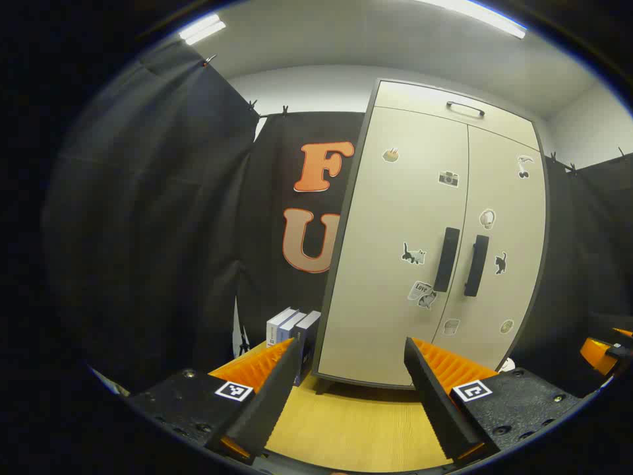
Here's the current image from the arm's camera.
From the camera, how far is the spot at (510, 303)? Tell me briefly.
Around 12.5 inches.
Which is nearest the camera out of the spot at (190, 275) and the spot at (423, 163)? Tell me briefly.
The spot at (423, 163) is closer.
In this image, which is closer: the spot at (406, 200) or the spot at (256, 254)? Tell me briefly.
The spot at (406, 200), I think.
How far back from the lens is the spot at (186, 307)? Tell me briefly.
Close to 32.6 inches.
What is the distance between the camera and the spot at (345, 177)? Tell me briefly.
I'd estimate 38.4 inches.
